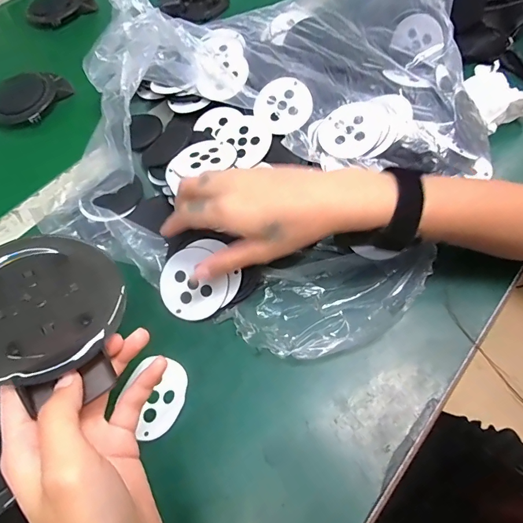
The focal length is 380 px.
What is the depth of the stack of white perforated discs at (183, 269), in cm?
33.1
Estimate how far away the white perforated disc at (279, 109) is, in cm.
40.1
